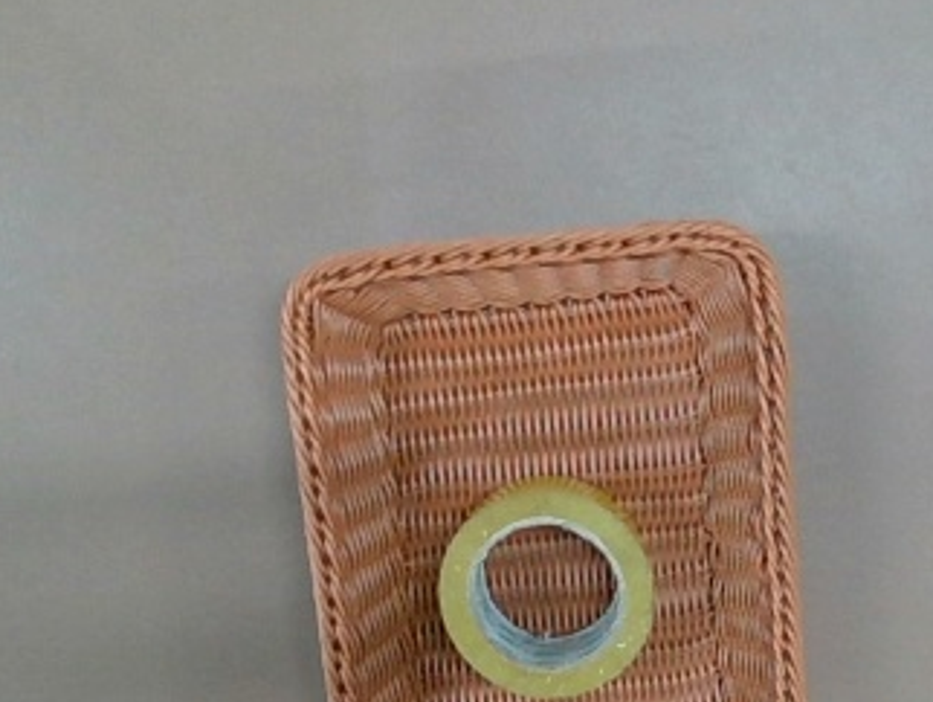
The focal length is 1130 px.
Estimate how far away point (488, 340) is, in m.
0.606
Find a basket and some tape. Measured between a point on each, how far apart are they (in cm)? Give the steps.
Basket: pixel (607, 358), depth ≈ 60.7 cm
Tape: pixel (543, 665), depth ≈ 60.3 cm
Difference in the image plane ≈ 16.9 cm
Depth difference = 60.7 - 60.3 = 0.4 cm
Total distance = √(difference in the image plane² + depth difference²) = √(16.9² + 0.4²) = 16.9 cm
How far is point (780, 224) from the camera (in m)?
0.598
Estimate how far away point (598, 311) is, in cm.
60.2
